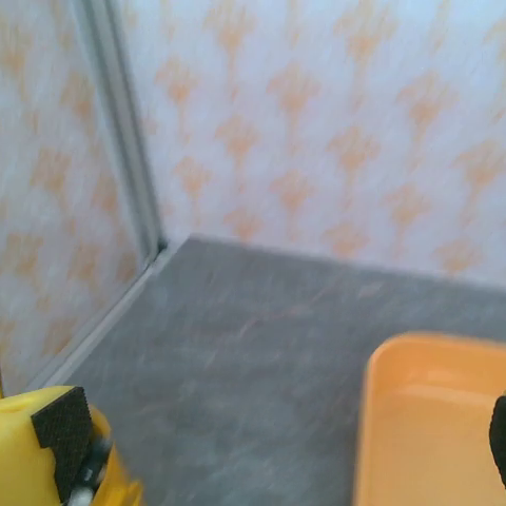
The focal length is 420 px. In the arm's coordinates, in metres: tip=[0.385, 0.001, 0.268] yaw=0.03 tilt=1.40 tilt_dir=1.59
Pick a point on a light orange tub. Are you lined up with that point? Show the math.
Light orange tub: at (432, 389)
Spot straight below the gripper: below the image
Offset right in the image ≈ 0.140 m
Offset up in the image ≈ 0.188 m
Image right, in the arm's axes = (cos(yaw), sin(yaw)) = (cos(0.03), sin(0.03)) = (1.000, 0.030)
Image up, in the arm's axes = (-sin(yaw), cos(yaw)) = (-0.030, 1.000)
Move = offset right × image right + offset up × image up = 0.140 × (1.000, 0.030) + 0.188 × (-0.030, 1.000) = (0.134, 0.192) m
Goal = tip + move = (0.385, 0.001) + (0.134, 0.192) = (0.519, 0.193) m
Length of the move = √(0.134² + 0.192²) = 0.234 m
Lined up (within 0.02 m)? 0.234 ≥ 0.02, so no
